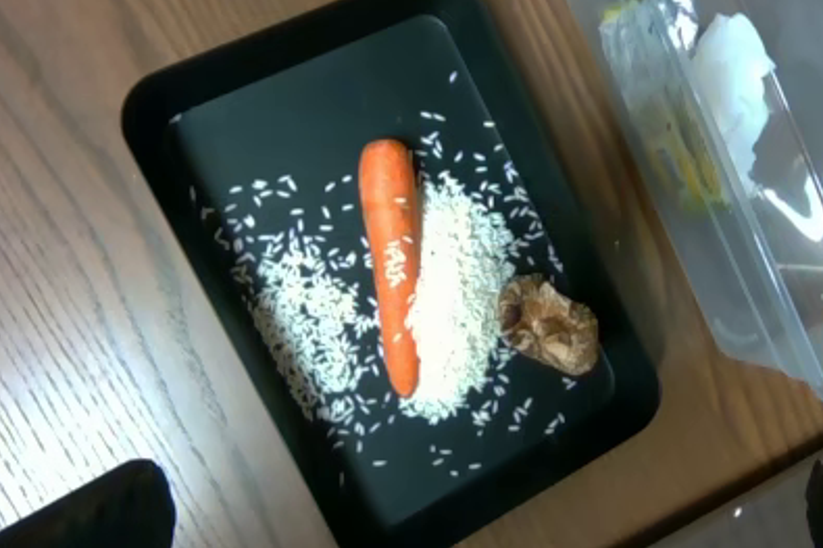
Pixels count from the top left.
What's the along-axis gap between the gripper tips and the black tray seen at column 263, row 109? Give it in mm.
289 mm.
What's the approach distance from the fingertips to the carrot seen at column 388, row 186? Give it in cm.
26.1 cm.
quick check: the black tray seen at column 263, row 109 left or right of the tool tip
Left.
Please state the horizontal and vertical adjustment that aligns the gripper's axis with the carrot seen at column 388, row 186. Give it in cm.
Left by 5.4 cm, down by 5.2 cm.
